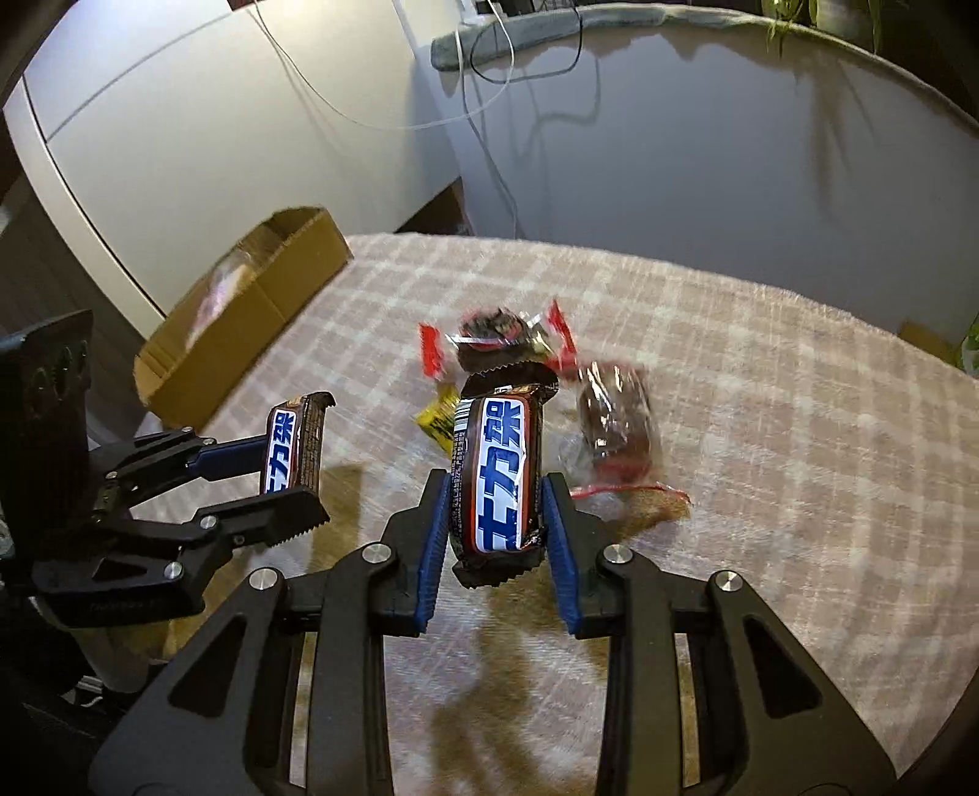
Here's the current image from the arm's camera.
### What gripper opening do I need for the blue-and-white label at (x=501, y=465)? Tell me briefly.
I'd say 1.5 centimeters.

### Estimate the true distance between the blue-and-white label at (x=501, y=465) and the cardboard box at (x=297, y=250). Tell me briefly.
About 30.0 centimeters apart.

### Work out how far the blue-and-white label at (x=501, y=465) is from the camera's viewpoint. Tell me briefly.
11.2 centimeters, roughly.

